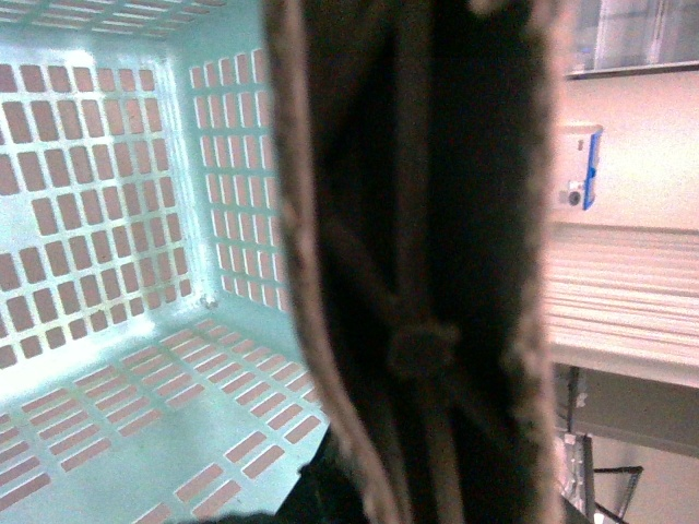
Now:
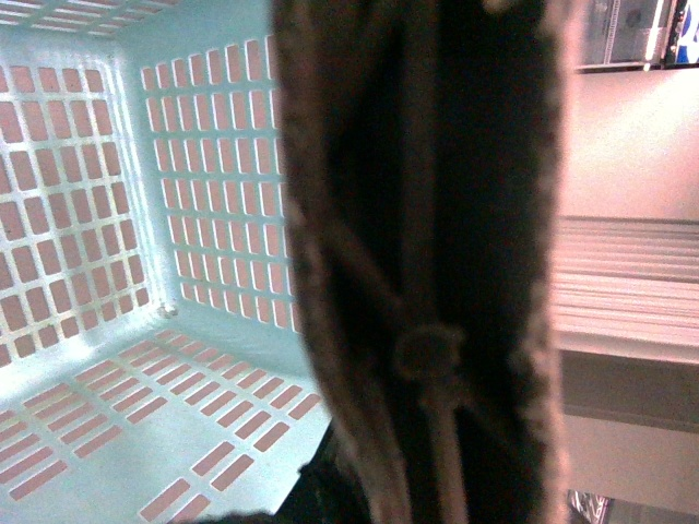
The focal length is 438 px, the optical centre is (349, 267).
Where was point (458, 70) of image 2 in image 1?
on the gripper
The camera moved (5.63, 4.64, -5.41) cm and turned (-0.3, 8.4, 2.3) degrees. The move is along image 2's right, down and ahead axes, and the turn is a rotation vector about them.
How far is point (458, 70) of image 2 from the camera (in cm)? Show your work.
Match in image 1: it moves with the camera, so can't triangulate
Depth ~ 6.0 cm
